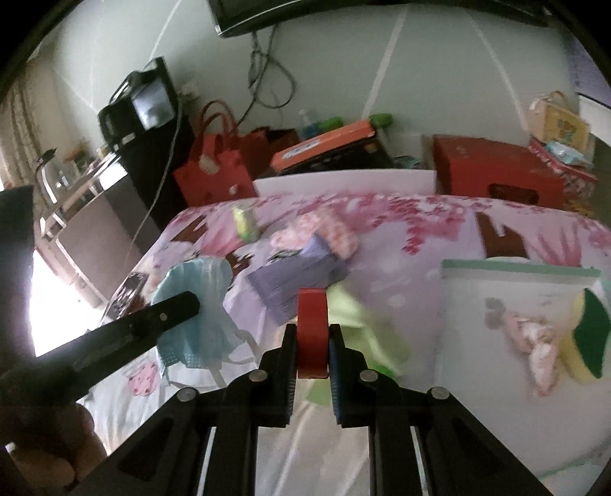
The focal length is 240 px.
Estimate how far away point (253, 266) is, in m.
0.344
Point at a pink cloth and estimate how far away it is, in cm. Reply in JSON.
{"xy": [287, 236], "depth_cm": 35.2}
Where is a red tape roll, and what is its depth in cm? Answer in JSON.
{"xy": [312, 317], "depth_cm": 11.6}
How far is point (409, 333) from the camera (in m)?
0.216
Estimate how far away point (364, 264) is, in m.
0.300
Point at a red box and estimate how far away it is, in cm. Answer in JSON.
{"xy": [482, 168], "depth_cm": 36.1}
